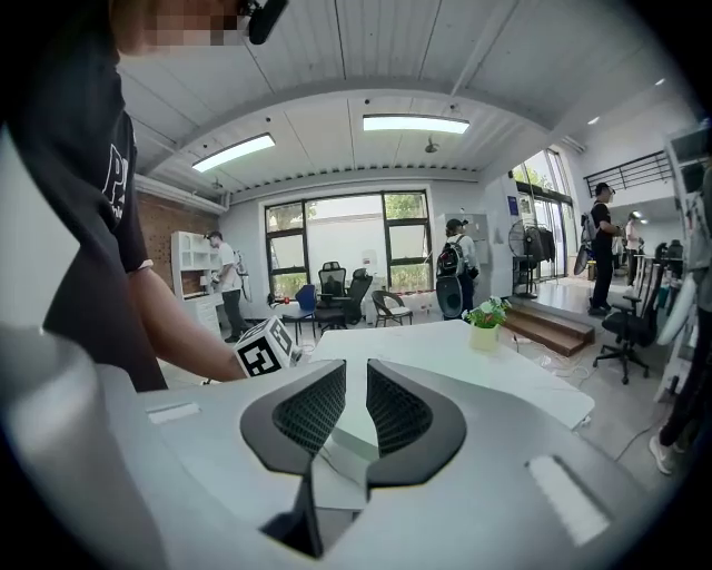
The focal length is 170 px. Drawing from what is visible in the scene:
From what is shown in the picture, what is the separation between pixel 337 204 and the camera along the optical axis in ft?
10.945

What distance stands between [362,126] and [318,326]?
3.153 meters

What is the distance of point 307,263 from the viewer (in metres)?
3.439

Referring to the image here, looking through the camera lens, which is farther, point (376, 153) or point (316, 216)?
point (316, 216)

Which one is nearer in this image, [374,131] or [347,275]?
[374,131]

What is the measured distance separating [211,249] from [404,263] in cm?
396.2

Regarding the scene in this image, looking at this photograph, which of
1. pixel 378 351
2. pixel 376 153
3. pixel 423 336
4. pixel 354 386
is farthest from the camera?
pixel 376 153

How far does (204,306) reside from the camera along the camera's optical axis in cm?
222.1

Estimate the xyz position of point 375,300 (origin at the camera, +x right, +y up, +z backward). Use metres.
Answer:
(0.243, -0.279, -2.145)

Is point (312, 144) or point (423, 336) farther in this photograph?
point (312, 144)

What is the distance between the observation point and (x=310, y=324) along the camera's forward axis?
119.43 inches

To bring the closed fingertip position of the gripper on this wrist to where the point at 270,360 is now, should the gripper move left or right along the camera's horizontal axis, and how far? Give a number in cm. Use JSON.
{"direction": "left", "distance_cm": 11.3}

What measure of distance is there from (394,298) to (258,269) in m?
2.790

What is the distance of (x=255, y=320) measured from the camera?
3294 millimetres

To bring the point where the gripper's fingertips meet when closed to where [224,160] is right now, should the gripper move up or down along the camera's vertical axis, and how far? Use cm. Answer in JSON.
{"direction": "up", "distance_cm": 152.9}

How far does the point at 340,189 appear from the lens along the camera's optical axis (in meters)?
3.096

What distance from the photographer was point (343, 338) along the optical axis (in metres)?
0.716

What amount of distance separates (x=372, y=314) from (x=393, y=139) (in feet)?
9.189

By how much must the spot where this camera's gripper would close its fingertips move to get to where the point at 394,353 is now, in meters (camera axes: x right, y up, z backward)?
(0.142, -0.215, -0.457)

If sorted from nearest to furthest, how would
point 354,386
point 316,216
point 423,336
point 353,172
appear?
point 354,386 → point 423,336 → point 353,172 → point 316,216

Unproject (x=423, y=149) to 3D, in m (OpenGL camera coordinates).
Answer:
(1.095, 2.115, -2.258)

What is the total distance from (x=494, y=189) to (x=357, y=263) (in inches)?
139.19

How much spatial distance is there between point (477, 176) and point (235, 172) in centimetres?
475.3

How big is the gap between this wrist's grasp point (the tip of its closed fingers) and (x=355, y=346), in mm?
575

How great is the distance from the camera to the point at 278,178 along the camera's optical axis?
113.06 inches

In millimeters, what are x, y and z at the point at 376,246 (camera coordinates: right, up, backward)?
(406, 649, -3370)

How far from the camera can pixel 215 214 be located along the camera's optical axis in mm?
3045
